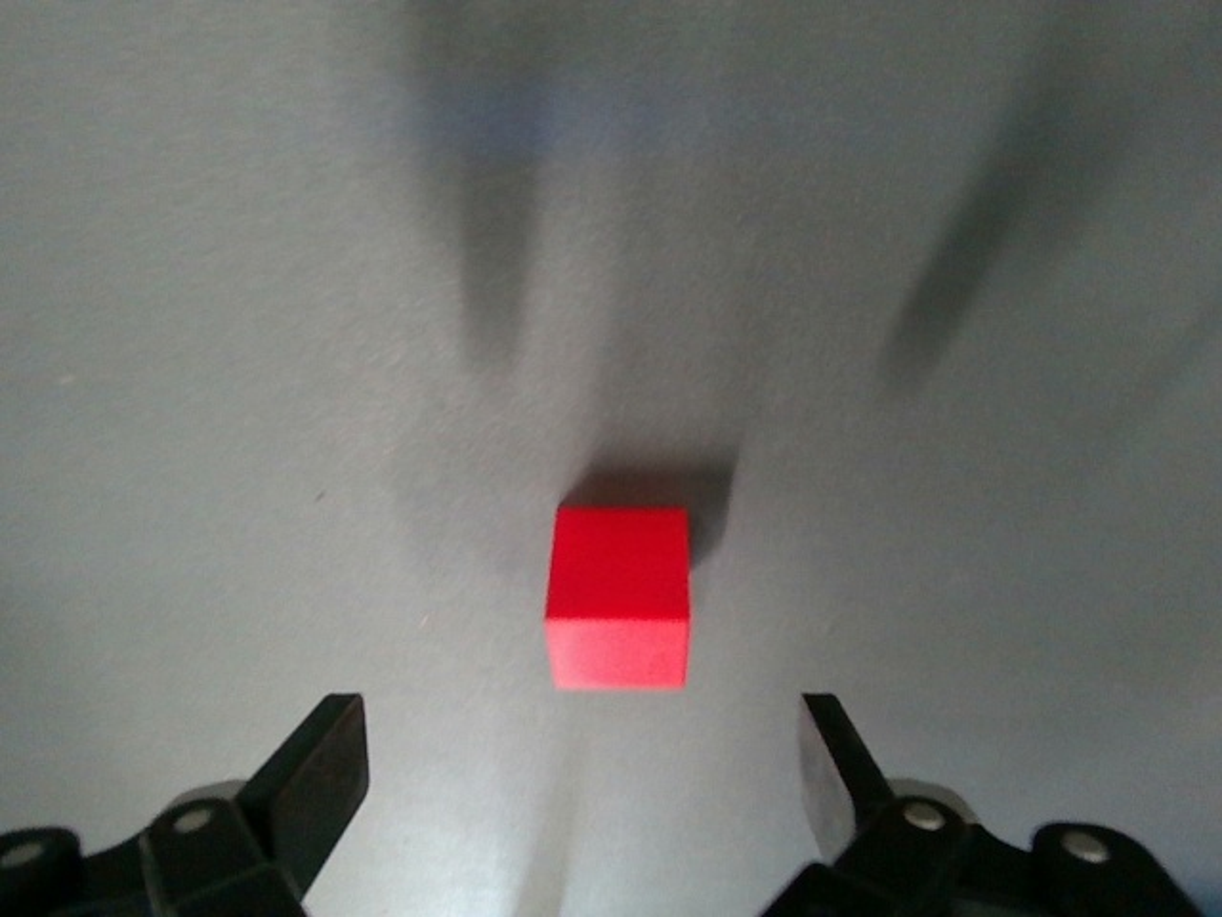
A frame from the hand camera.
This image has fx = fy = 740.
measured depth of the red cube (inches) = 6.9
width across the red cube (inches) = 1.3
